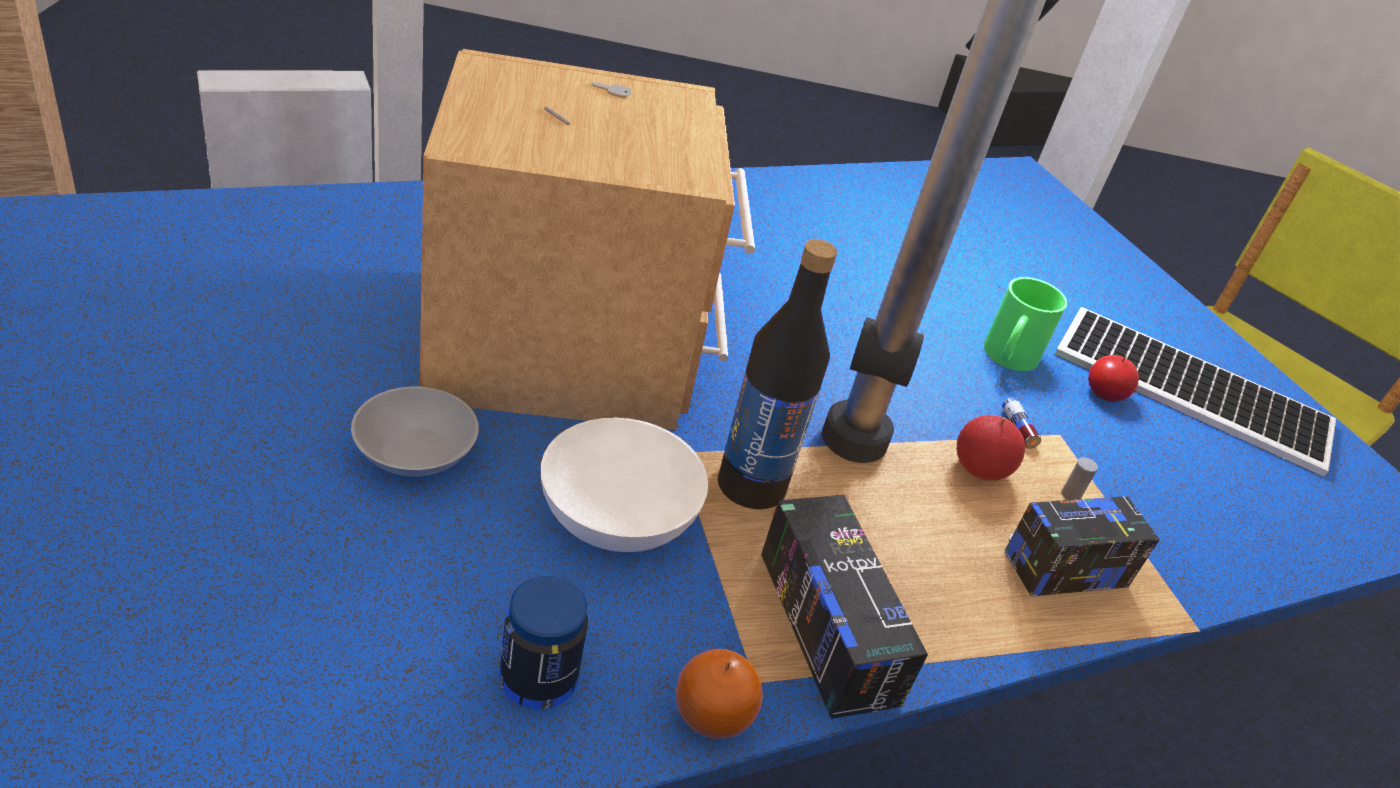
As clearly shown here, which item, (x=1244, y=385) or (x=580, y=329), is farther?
(x=1244, y=385)

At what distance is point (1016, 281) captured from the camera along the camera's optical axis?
4.617 feet

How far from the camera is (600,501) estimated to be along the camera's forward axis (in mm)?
1098

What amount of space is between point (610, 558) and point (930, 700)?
0.33m

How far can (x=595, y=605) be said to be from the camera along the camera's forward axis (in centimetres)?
100.1

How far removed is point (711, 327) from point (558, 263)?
1.142 feet

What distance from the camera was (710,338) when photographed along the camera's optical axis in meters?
1.35

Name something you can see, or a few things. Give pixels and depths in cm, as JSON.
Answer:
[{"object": "cylinder", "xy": [1079, 479], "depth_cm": 121.3}]

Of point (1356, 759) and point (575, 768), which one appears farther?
point (1356, 759)

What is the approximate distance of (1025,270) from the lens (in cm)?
162.5

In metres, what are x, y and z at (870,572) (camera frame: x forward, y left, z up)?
(0.984, -0.155, -0.163)

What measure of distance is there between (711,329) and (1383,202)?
1520mm

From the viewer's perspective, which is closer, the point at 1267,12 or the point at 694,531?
the point at 694,531

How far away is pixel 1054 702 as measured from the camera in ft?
6.77

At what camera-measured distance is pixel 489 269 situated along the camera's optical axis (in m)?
1.06

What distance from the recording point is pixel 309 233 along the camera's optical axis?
1370 mm

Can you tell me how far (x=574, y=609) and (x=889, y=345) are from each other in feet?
1.50

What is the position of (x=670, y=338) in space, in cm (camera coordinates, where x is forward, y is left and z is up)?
(112.5, 3.1, 5.8)
